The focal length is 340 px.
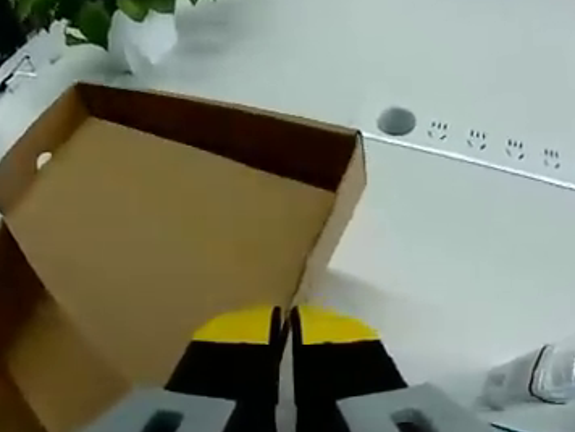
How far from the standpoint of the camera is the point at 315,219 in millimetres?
179

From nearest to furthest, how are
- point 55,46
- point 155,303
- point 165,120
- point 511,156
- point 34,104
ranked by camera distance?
point 155,303
point 165,120
point 511,156
point 34,104
point 55,46

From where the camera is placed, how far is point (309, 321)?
0.342ft

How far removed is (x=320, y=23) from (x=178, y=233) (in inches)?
17.26

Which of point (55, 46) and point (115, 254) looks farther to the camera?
point (55, 46)

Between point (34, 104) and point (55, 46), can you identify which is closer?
point (34, 104)

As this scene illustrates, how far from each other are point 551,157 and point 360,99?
0.726 feet

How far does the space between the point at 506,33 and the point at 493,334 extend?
0.428m

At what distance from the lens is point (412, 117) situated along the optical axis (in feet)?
1.075

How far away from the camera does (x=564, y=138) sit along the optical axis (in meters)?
0.264

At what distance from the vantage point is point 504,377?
15.5cm

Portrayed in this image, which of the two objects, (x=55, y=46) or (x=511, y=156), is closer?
(x=511, y=156)

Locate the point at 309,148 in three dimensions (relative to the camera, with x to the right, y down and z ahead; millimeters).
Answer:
(11, -35, 174)

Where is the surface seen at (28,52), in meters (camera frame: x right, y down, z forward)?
(-1.021, -0.581, 0.923)

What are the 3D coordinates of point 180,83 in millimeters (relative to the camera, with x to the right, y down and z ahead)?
(-162, -194, 463)

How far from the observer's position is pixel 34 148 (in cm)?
25.5

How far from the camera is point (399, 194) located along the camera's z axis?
284mm

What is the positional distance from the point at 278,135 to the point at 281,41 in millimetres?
365

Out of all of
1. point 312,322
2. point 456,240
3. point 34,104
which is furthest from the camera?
point 34,104

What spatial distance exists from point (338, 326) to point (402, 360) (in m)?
0.146

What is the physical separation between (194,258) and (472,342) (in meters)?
0.194

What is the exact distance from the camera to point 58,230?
0.219 m

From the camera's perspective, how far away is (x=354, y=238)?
10.75 inches
